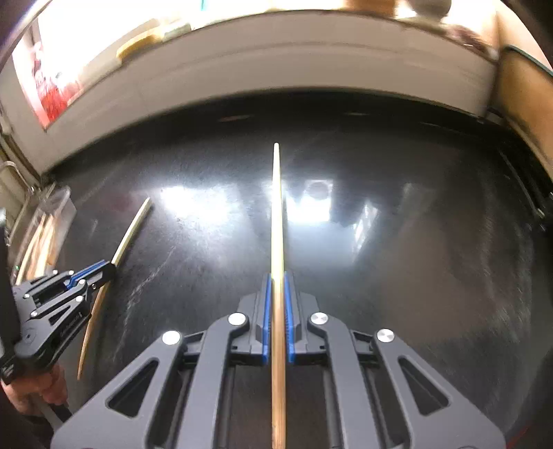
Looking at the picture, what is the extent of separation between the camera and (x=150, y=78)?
246mm

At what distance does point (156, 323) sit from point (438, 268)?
255 millimetres

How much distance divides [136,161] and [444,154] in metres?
0.490

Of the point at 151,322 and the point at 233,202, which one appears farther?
the point at 233,202

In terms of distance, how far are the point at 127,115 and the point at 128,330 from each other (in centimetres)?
39.4

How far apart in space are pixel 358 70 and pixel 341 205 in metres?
0.220

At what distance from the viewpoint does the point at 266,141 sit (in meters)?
0.261

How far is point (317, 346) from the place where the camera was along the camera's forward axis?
0.221 ft

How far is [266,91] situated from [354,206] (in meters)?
0.226

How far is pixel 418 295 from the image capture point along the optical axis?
140mm

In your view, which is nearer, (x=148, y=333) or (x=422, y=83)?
(x=148, y=333)

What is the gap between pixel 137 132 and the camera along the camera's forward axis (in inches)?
12.96

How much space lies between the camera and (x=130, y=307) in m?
0.159

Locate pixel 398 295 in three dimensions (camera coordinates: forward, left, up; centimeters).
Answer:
(14.3, -9.5, -5.4)

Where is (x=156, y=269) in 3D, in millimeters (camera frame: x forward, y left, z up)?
(179, 119, -42)

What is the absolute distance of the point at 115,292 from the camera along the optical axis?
169 mm

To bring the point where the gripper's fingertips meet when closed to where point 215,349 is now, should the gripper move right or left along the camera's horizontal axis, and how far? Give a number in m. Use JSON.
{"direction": "left", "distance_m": 0.022}

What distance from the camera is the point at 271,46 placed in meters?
0.217

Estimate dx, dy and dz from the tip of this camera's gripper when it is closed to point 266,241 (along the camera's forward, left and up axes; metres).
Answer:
(0.053, 0.011, 0.024)

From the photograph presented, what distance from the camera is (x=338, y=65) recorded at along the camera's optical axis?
231 mm

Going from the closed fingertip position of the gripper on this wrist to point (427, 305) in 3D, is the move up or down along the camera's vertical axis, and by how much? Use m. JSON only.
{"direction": "down", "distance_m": 0.028}

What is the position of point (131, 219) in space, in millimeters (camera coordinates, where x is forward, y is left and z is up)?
(220, 184, 10)

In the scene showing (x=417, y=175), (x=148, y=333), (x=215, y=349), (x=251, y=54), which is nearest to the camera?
(x=215, y=349)

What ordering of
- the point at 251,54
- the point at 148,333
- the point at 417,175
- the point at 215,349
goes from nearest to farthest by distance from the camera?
1. the point at 215,349
2. the point at 148,333
3. the point at 417,175
4. the point at 251,54

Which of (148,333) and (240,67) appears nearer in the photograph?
(148,333)

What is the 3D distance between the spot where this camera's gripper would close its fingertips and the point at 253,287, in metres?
0.040

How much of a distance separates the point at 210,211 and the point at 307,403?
192 millimetres
